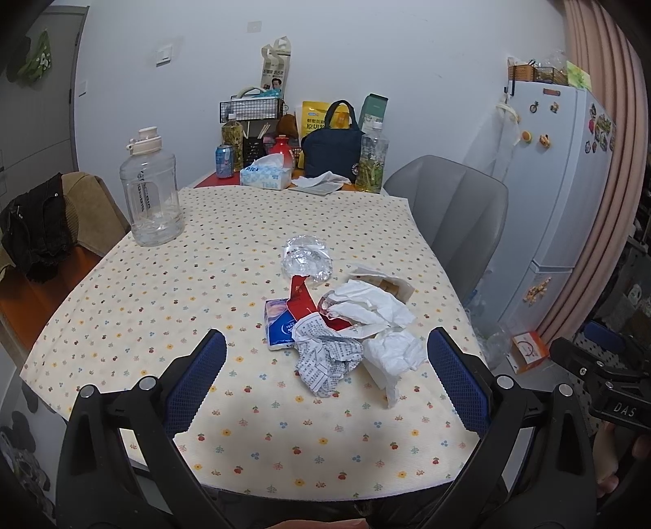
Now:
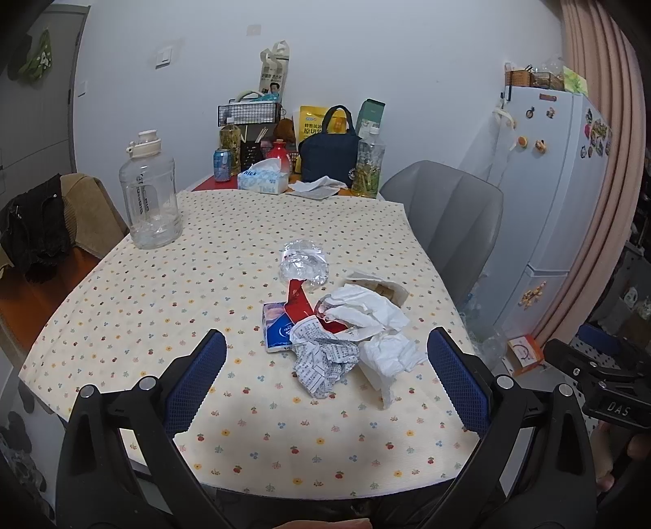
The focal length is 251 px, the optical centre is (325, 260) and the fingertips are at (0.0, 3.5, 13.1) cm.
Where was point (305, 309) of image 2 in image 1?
[308, 306]
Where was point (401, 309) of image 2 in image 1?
[406, 305]
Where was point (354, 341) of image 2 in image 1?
[358, 338]
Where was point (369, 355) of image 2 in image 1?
[373, 353]
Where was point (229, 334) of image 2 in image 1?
[231, 332]
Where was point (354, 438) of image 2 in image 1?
[357, 438]
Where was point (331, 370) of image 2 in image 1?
[334, 368]
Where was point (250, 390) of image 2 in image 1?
[252, 389]
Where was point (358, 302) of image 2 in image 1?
[362, 299]
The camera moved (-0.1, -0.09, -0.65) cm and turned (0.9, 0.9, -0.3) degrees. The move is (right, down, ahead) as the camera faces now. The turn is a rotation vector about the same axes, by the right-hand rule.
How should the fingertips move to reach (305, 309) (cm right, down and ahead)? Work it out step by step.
Match in image 1: (308, 306)
Lens distortion: small
Without the rotation = (308, 306) rotated by (-0.9, -0.9, 0.3) degrees = (304, 310)
Shift in x = 304 - 305 = -1 px, too small to triangulate
Depth by eye ~ 29.7 cm
Right of the camera = (x - centre x) * depth / focal length = (305 - 325) * 29.7 / 251 = -2.4 cm
Down from the camera = (y - centre y) * depth / focal length = (309 - 260) * 29.7 / 251 = 5.8 cm
Offset = (right, down, depth) - fingertips = (-2.4, 5.8, 29.7) - (0.0, 3.5, 13.1) = (-2.4, 2.3, 16.6) cm
If I closed now, would that point be between the fingertips? no
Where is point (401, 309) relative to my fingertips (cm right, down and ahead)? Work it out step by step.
Match in image 1: (406, 305)
Lens distortion: small
Without the rotation = (406, 305) rotated by (-0.9, -0.9, 0.3) degrees = (402, 309)
Shift in x = 402 - 401 = 1 px, too small to triangulate
Depth by eye ~ 35.7 cm
Right of the camera ~ 11.5 cm
Down from the camera ~ 7.3 cm
Offset = (right, down, depth) - fingertips = (11.5, 7.3, 35.7) - (0.0, 3.5, 13.1) = (11.5, 3.8, 22.6) cm
If I closed now, would that point be between the fingertips? no
